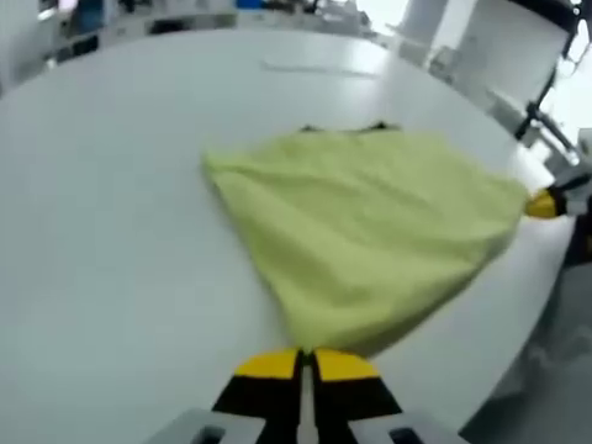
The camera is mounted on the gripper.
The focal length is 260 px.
For this photo, is point (x=204, y=36) or point (x=175, y=212) closer to the camera?
[A] point (x=204, y=36)
[B] point (x=175, y=212)
Answer: B
how far away is the pale yellow garment at (x=361, y=228) from the camera in this shot
[A] 6.1 cm
[B] 20.3 cm
[C] 11.1 cm
Answer: B
So how far away from us is point (x=234, y=406) in this picture?
[A] 2.9 cm
[B] 14.0 cm
[C] 6.4 cm
[D] 1.3 cm
Answer: C
Estimate the distance from the camera to point (x=403, y=318).
[A] 3.4 cm
[B] 15.9 cm
[C] 7.3 cm
[D] 1.5 cm
Answer: B
Work out which of the white table at (x=84, y=234) and point (x=424, y=146) is closer to the camera.
[A] the white table at (x=84, y=234)
[B] point (x=424, y=146)
Answer: A
I'd like the distance from the camera to point (x=322, y=286).
[A] 16.2 cm
[B] 7.9 cm
[C] 3.9 cm
Answer: A
Please give distance of the white table at (x=84, y=234) from the pale yellow garment at (x=361, y=228).
[A] 10.8 cm
[B] 48.3 cm
[C] 22.9 cm
Answer: C
Calculate the distance from point (x=424, y=146) to point (x=234, y=406).
[A] 140.0 cm
[B] 57.9 cm
[C] 90.0 cm
[D] 37.2 cm
Answer: D
